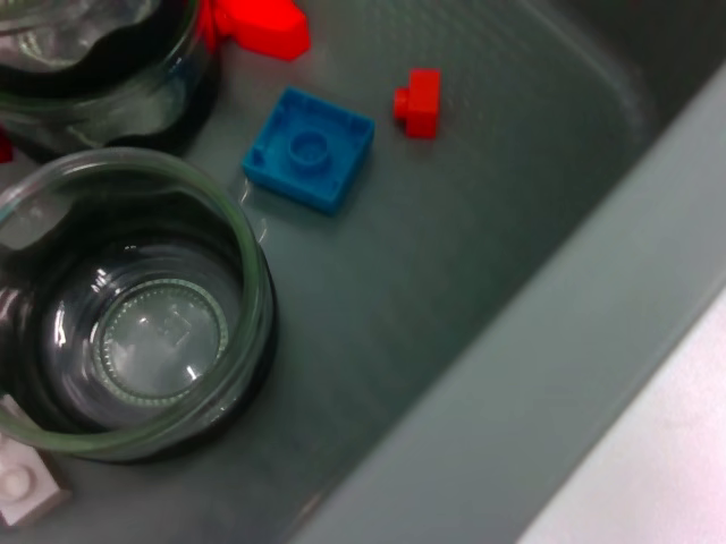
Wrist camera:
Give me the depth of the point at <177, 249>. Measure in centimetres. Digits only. 20.4
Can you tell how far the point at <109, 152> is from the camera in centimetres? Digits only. 17.4
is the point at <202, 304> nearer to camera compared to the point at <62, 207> No.
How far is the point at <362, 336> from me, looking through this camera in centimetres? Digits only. 21.0
